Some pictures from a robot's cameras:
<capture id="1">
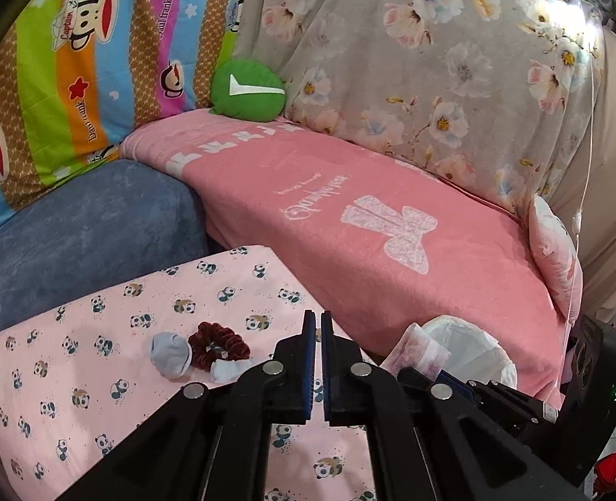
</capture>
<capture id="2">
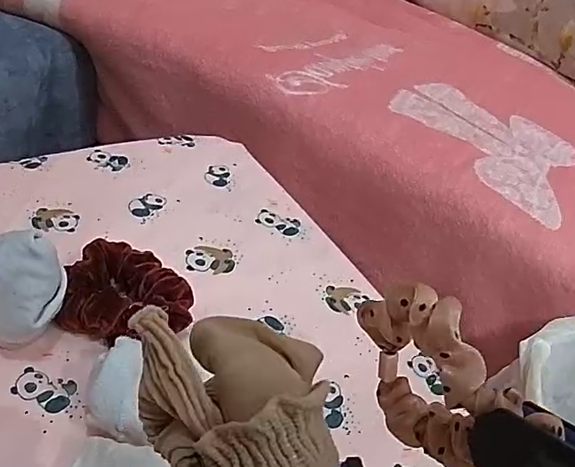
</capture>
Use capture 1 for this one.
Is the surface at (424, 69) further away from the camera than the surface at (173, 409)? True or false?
True.

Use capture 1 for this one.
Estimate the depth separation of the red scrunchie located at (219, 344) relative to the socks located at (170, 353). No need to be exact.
My estimate is 65 mm.

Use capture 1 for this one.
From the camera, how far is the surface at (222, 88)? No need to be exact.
904 mm.

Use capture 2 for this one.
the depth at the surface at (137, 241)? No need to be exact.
Approximately 371 mm.

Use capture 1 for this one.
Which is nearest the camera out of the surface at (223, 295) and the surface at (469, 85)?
The surface at (223, 295) is closest.

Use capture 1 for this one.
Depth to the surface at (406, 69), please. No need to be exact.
I'd say 724 mm.

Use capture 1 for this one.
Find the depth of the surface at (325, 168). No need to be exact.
746 mm, roughly.

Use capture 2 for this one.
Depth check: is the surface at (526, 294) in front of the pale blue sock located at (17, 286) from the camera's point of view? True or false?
False.

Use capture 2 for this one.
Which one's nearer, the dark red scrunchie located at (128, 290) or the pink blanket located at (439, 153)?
Pretty sure it's the dark red scrunchie.

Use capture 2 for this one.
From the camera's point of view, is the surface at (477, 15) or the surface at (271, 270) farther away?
I'd go with the surface at (477, 15).

